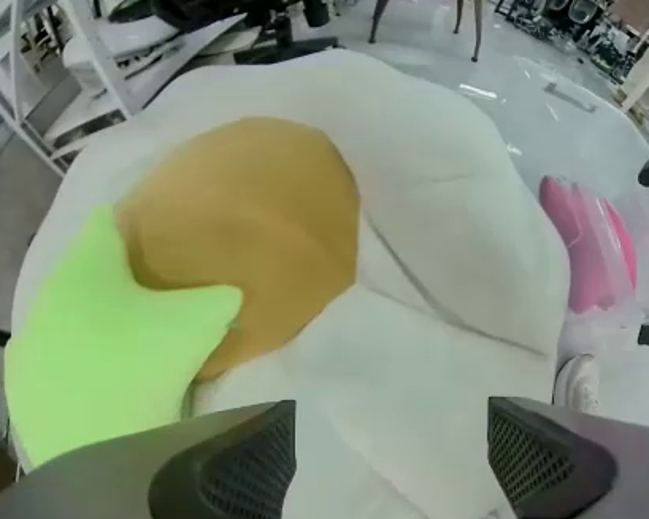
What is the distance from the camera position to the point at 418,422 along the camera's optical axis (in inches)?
8.26

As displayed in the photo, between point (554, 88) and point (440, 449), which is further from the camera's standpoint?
point (554, 88)

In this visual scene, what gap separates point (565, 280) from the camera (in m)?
0.21

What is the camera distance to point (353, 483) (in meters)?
0.19

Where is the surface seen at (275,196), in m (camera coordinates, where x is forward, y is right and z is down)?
(0.303, -0.062, -0.078)

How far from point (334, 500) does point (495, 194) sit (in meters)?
0.41

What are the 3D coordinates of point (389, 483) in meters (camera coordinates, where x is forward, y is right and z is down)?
(0.188, 0.054, 0.240)

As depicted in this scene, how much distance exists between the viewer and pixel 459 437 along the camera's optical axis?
193 millimetres

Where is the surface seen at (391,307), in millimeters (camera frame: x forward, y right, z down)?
(282, 80, 59)

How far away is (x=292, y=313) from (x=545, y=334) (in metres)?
0.31

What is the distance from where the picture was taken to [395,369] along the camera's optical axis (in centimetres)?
24.4

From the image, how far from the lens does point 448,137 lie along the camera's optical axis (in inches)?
10.76

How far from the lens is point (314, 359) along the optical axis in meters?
0.27

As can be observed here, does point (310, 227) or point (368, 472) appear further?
point (310, 227)

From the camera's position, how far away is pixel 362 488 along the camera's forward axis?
0.19 m

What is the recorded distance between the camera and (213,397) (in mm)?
243

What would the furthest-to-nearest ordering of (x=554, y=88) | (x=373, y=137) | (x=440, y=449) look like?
1. (x=554, y=88)
2. (x=373, y=137)
3. (x=440, y=449)

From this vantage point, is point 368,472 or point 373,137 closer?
point 368,472

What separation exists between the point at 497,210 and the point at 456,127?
0.13 meters

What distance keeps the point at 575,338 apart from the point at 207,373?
2.229ft

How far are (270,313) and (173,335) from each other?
10.5 centimetres

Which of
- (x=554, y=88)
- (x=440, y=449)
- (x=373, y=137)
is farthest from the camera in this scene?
(x=554, y=88)

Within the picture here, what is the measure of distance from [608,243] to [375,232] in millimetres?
400
